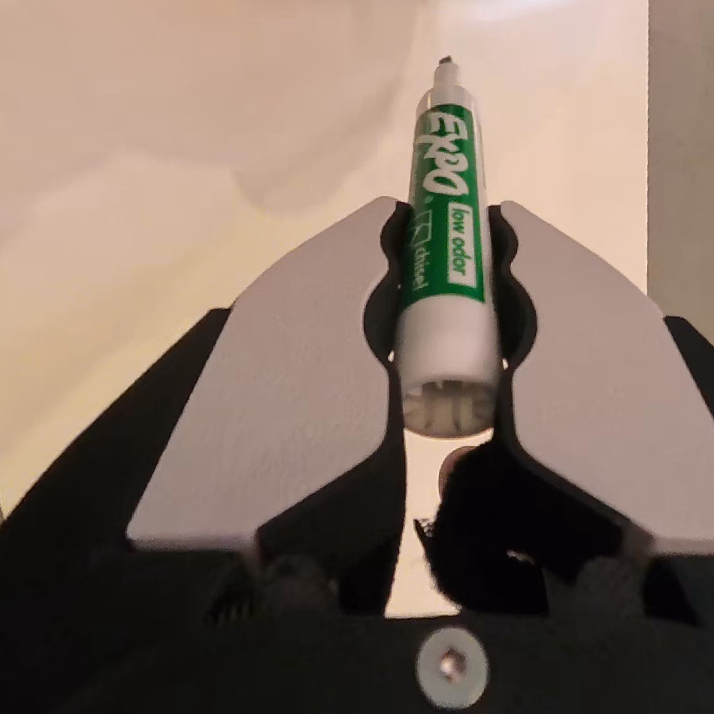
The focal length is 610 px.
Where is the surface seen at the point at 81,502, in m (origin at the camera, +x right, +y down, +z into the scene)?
(-0.029, 0.014, 0.075)

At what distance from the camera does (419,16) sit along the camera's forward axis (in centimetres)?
17.7

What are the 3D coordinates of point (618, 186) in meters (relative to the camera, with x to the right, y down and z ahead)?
(0.100, -0.065, 0.210)

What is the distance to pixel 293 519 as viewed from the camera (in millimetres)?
71

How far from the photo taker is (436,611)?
0.261m

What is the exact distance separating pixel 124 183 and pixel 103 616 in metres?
0.147

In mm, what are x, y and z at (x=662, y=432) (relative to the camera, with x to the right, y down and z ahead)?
(38, 9, 73)

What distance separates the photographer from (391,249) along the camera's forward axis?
0.366 feet

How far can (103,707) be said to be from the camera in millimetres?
57

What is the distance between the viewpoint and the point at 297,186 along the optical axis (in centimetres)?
19.2

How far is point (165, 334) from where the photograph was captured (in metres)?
0.203

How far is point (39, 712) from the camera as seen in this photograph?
0.200 feet

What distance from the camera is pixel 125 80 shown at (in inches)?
6.84
